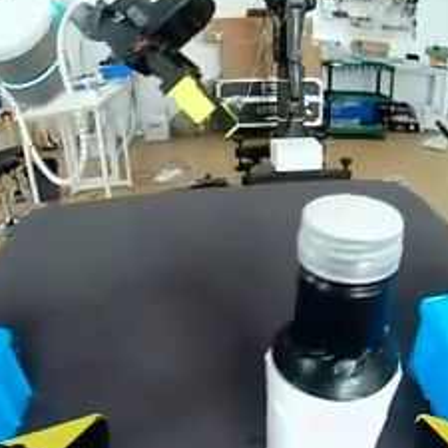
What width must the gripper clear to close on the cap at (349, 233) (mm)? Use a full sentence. To grasp the cap at (349, 233), the gripper must open about 38 mm.
